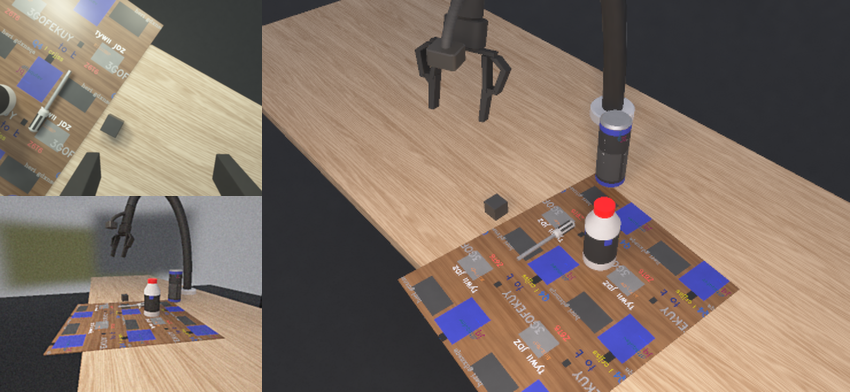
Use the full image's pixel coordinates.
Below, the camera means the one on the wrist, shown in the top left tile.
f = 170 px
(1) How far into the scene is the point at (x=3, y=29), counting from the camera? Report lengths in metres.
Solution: ~0.30 m.
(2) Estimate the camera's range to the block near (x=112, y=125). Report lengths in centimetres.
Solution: ~27 cm.
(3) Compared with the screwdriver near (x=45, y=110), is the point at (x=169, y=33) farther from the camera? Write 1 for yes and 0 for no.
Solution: 1
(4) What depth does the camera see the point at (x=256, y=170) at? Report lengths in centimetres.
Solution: ~29 cm.
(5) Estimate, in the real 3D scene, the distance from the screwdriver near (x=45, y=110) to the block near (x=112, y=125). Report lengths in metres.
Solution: ~0.11 m.
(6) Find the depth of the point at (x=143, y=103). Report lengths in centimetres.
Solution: ~29 cm.
